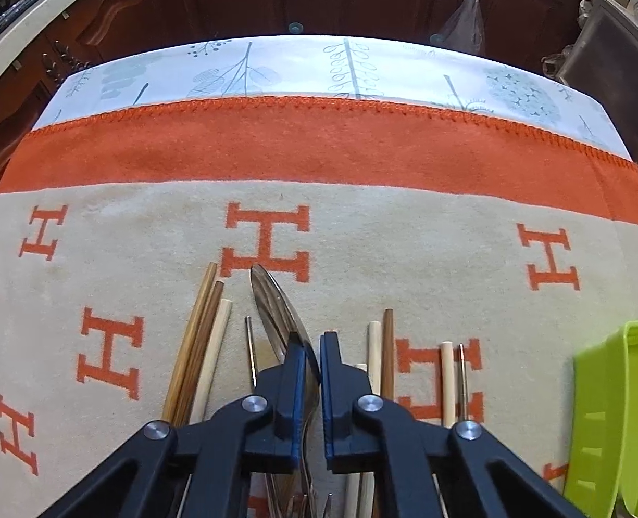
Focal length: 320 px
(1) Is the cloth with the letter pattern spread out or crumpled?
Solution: Spread out
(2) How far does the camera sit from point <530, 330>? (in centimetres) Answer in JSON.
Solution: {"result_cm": 13.7}
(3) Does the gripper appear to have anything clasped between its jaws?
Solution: A shiny metal utensil appears between the jaws, but it is unclear whether they are gripping it.
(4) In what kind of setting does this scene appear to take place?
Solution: It appears to be an indoor setting with a cloth-covered table and dark wooden furniture behind it.
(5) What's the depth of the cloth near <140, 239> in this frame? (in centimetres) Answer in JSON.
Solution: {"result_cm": 15.3}
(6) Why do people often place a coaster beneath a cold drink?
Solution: A coaster catches moisture and helps to prevent marks on the furniture.
